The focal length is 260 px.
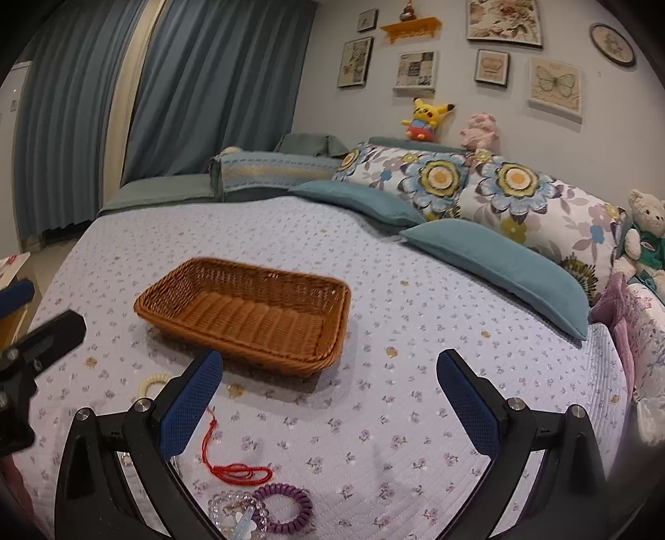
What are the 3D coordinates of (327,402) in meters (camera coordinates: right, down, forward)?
(-0.005, 0.146, 0.271)

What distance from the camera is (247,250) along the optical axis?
617mm

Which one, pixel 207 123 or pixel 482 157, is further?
pixel 207 123

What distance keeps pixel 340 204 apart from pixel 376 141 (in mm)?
652

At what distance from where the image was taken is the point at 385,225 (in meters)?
0.89

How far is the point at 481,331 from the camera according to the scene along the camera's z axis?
0.44 m

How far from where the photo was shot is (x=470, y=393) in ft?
0.26

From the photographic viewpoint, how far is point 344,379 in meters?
0.31

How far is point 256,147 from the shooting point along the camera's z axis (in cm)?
216.1

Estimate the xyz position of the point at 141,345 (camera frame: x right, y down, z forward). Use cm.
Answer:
(-26.7, 9.7, 27.7)

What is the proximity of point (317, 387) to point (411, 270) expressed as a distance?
44.4 centimetres

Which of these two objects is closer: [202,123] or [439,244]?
[439,244]

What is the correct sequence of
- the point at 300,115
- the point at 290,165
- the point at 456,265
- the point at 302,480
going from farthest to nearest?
the point at 300,115
the point at 290,165
the point at 456,265
the point at 302,480

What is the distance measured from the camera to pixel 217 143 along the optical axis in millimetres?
1947

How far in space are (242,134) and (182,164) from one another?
623 millimetres

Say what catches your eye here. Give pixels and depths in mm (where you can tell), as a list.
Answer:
- bedspread [416,332]: 443 mm
- red cord [220,471]
- purple coil hair tie [285,507]
- empty brown wicker basket [249,312]: 388 mm
- cream coil hair tie [151,381]

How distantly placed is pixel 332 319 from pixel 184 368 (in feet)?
0.70

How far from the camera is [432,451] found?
0.21 meters
